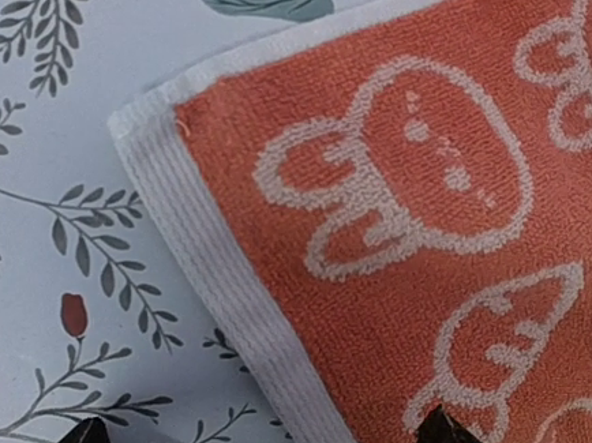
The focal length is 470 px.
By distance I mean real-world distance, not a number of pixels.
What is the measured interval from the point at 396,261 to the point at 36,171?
0.082 meters

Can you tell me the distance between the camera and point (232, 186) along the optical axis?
3.78 inches

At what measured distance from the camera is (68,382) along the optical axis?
3.61 inches

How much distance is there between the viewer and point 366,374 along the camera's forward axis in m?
0.105

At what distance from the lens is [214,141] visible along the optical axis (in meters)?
0.095

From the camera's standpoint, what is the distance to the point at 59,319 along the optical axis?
91 mm

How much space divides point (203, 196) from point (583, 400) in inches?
5.00

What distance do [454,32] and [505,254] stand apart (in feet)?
0.187

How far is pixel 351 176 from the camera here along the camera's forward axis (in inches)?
3.94

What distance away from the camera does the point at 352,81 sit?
10.1 centimetres

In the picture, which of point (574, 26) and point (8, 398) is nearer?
point (8, 398)

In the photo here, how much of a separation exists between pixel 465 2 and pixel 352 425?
111 mm

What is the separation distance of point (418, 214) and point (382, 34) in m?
0.043

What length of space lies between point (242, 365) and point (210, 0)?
83mm

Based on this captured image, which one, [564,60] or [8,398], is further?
[564,60]

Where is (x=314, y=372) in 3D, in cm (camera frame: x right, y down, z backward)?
(0.5, 3.5, -10.4)

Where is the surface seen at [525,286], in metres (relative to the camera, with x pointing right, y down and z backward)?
(0.060, 0.017, -0.110)

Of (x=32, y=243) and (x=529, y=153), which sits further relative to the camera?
(x=529, y=153)

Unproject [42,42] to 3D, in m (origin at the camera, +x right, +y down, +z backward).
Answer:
(-0.056, -0.040, -0.088)

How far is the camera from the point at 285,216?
9.8cm

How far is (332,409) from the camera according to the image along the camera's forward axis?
0.344 ft
